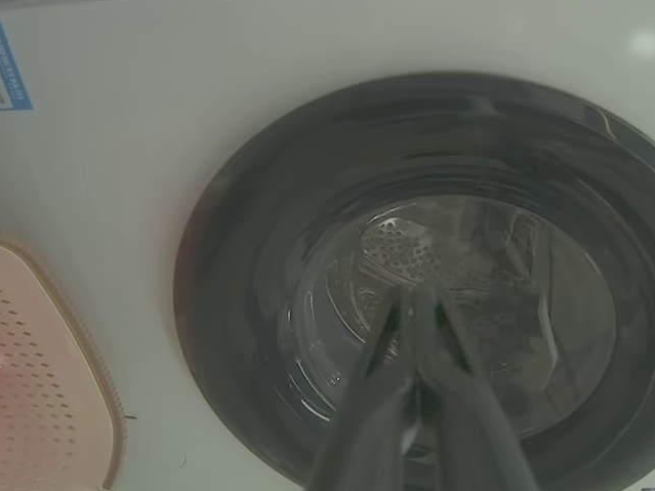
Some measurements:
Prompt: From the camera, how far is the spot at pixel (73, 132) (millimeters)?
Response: 455mm

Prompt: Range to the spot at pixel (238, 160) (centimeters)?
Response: 39.1cm

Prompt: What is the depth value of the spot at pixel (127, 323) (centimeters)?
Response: 56.0cm

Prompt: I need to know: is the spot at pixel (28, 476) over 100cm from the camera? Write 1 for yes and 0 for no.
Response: 0

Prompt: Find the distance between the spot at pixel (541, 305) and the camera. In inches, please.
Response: 17.6in

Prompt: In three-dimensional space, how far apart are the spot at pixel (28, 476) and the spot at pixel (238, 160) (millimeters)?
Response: 403mm

